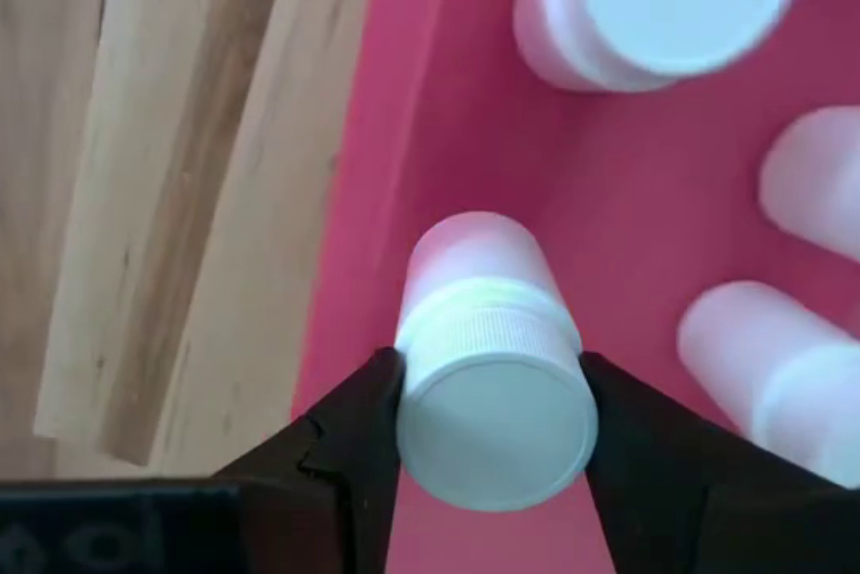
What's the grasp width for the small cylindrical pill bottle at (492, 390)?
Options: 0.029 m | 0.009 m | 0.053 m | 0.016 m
0.029 m
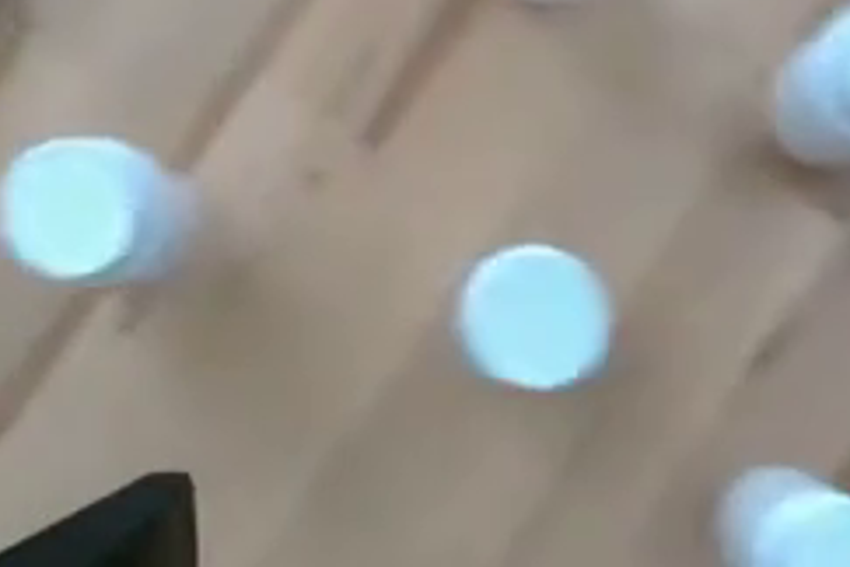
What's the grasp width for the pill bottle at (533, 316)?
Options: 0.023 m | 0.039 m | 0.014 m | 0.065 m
0.039 m
